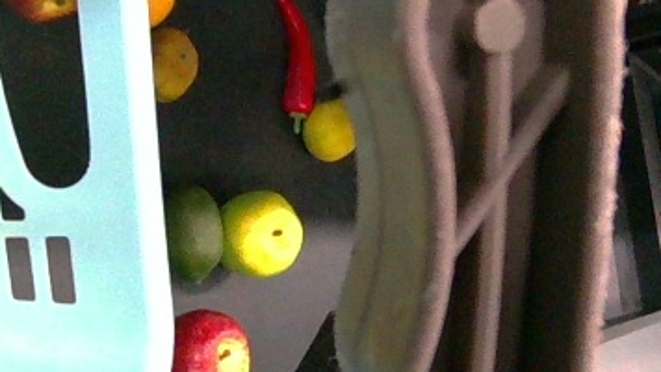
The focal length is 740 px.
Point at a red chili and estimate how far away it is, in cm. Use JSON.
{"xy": [299, 67], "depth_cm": 78.4}
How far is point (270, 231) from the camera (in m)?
0.628
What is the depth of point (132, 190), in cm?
23.0
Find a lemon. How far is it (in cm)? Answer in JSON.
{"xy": [262, 225], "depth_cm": 62.6}
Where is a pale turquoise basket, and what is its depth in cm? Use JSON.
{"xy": [28, 296], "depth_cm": 27.0}
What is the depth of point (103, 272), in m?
0.238
